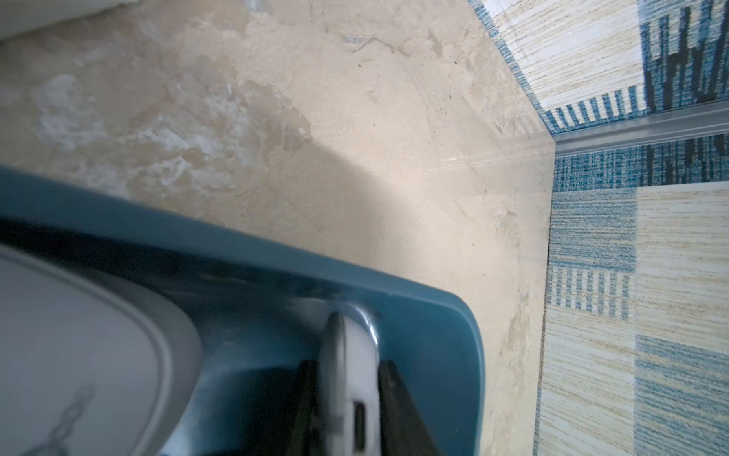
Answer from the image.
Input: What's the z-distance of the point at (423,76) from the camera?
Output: 19.8 centimeters
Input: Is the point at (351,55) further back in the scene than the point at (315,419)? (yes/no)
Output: Yes
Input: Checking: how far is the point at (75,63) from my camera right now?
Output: 7.4 centimeters
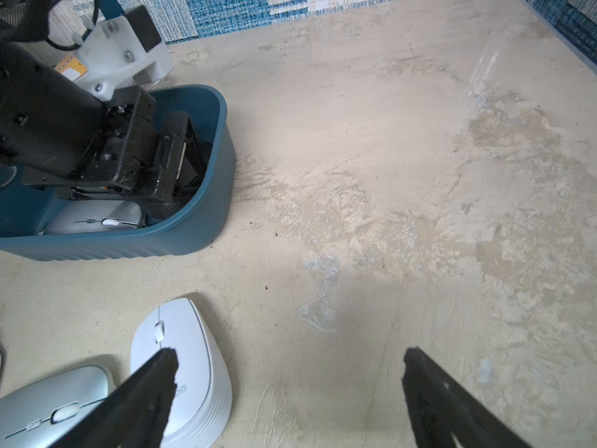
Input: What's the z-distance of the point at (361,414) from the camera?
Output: 16.8 centimeters
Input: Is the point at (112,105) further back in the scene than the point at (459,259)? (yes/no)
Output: No
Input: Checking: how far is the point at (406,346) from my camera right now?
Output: 18.4 centimeters
